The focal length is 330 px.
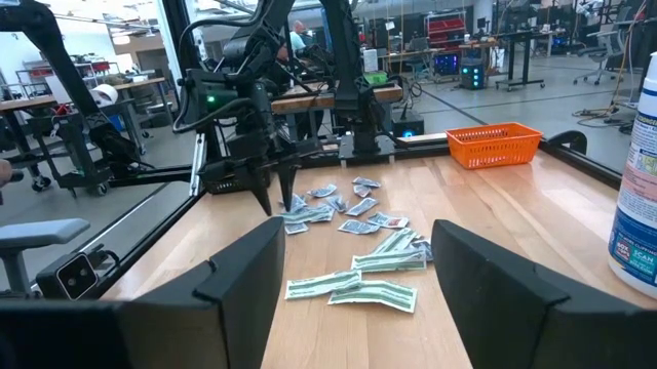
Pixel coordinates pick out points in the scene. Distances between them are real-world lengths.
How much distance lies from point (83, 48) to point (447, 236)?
4945 mm

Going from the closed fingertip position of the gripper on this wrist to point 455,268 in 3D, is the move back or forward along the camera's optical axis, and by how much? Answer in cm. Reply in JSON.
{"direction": "back", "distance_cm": 1.9}

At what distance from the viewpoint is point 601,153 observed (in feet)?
7.460

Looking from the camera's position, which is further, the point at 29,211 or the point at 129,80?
the point at 129,80

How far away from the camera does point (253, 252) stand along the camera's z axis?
0.259ft

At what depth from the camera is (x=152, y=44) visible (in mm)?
4304

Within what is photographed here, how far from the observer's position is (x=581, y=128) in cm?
271.8

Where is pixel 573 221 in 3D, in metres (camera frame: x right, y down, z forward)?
(0.322, 0.049, 0.433)

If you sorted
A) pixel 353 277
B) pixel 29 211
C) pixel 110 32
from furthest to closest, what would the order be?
pixel 110 32 > pixel 29 211 > pixel 353 277

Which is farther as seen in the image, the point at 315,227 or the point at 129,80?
the point at 129,80

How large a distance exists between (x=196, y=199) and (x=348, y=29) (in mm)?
453

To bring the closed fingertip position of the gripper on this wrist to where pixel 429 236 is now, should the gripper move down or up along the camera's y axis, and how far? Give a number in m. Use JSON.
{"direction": "down", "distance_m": 0.050}

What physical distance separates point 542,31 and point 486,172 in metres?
4.693

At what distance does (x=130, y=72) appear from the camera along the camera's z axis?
12.281ft

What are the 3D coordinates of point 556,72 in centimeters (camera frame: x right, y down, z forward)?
(317.0, -155.8, 456.5)

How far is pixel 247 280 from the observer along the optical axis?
2.78 inches

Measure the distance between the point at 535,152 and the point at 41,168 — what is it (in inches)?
152.58

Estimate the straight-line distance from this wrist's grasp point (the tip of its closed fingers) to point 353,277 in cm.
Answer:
27.1

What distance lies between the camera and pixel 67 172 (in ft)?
9.177

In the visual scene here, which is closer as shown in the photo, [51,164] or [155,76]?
[51,164]

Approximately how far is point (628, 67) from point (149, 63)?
17.971 feet

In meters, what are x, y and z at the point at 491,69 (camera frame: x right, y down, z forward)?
(2.141, -1.516, 4.340)

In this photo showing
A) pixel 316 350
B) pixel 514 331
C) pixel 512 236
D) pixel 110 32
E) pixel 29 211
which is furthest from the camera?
pixel 110 32

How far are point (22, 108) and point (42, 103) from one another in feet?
0.504

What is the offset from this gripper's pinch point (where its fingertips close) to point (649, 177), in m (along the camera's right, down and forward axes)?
(0.262, -0.024, 0.171)

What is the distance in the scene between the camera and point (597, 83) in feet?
12.655

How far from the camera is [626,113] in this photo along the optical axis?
115.03 inches
